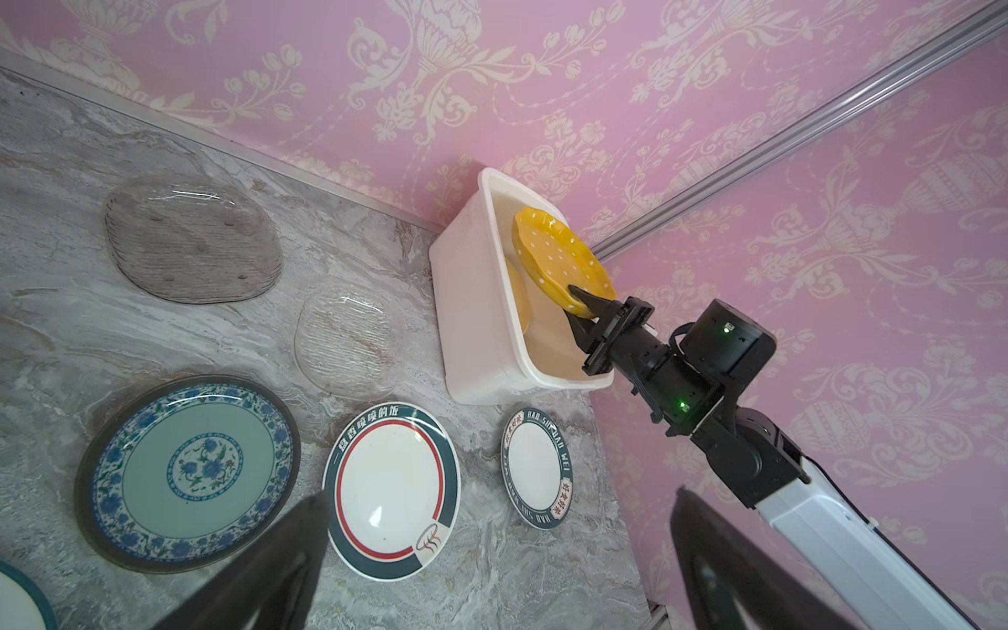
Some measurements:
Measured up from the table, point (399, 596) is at 0 mm.
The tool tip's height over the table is 357 mm.
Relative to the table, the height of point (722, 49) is 497 mm.
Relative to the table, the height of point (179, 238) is 0 mm.
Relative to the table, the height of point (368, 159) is 54 mm.
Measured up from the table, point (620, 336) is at 271 mm.
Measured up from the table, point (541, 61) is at 319 mm.
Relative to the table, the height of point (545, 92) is 295 mm.
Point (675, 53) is 448 mm above the table.
